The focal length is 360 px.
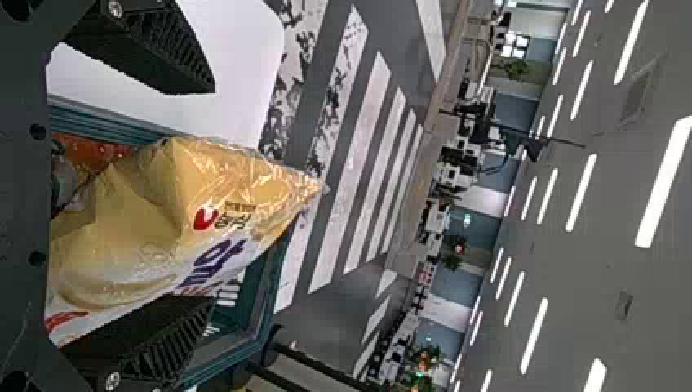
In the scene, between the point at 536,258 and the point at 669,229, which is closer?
the point at 669,229

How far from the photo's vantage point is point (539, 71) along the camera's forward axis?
12.419 metres

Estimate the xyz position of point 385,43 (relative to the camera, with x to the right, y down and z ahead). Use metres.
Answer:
(0.359, -1.367, 3.191)

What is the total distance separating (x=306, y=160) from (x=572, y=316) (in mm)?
4109

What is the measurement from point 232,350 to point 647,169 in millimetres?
4723

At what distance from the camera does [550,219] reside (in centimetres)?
696.4

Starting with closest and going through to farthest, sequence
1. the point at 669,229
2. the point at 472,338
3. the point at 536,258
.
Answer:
the point at 669,229 < the point at 536,258 < the point at 472,338

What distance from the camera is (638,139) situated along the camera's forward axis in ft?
13.541

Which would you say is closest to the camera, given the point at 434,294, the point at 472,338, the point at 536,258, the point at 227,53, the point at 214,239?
the point at 214,239

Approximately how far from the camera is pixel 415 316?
42.101 ft

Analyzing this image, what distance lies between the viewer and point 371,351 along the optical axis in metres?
8.563

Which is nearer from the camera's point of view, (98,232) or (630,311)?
(98,232)

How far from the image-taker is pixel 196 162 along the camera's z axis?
0.569ft

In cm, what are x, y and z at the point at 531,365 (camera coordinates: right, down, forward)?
(283.6, 262.1, 537.8)

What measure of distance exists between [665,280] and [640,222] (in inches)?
32.72

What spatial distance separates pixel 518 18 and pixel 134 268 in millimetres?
15298

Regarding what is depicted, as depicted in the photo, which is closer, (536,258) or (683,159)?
(683,159)

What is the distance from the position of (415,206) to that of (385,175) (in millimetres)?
2774

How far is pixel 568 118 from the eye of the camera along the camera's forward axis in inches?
310.59

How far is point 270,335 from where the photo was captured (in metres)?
2.686

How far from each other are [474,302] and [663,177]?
38.164ft

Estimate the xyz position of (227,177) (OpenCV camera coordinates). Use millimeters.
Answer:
(-67, -10, 199)

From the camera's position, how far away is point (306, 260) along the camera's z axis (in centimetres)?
291.9
